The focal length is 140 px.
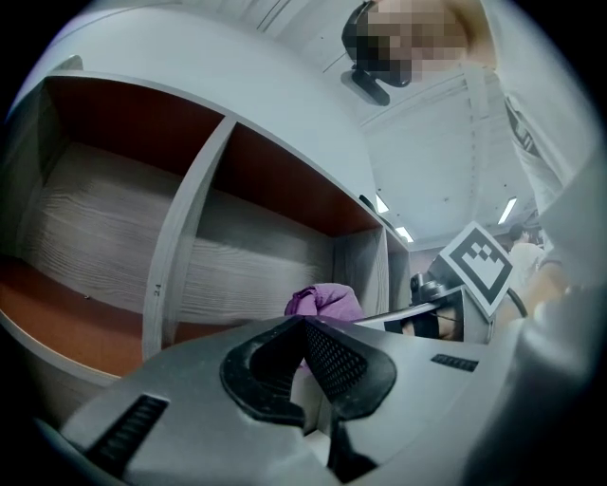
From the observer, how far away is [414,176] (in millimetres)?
1755

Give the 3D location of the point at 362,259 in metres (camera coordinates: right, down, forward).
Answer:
(0.130, 0.034, 0.295)

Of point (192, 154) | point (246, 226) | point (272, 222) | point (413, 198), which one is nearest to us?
point (192, 154)

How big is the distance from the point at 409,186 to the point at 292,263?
268.5cm

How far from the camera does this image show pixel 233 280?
0.198m

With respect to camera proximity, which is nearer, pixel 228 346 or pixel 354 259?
pixel 228 346

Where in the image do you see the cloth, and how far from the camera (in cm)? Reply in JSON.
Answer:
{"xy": [325, 299], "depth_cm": 13.5}

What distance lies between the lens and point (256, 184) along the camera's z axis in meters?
0.192

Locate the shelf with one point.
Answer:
[104,228]

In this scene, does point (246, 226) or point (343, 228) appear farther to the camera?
point (343, 228)

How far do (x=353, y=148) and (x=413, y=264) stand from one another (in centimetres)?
481.6

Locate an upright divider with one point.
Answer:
(185, 236)

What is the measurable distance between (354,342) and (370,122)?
1937mm

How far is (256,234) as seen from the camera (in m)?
0.235

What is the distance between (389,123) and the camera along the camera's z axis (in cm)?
116.0

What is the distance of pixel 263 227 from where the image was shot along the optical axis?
24.5 cm

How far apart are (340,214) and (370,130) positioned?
178.0 cm

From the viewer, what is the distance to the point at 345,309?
13.5 cm

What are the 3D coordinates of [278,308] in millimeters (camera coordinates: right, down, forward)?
(-42, 111, 234)

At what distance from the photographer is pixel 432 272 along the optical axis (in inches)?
5.28
